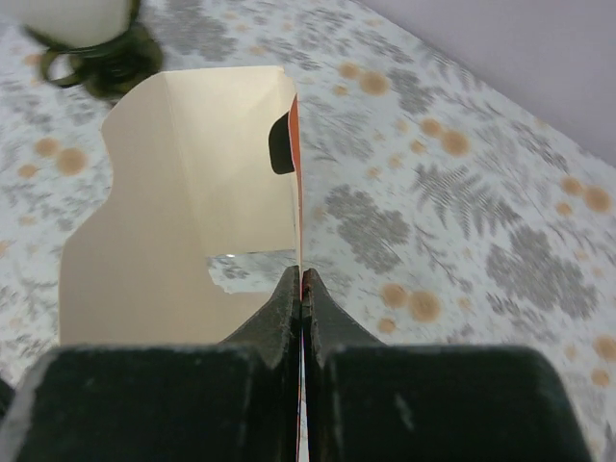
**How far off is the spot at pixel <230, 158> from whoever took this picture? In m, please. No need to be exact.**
about 0.19 m

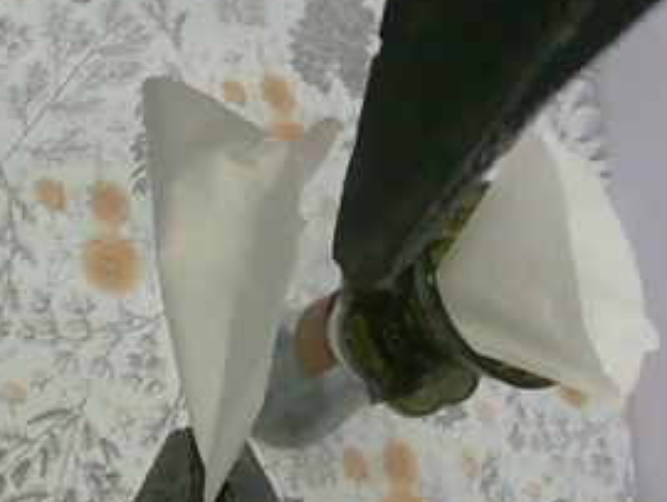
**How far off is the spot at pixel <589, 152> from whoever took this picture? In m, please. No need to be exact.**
about 0.93 m

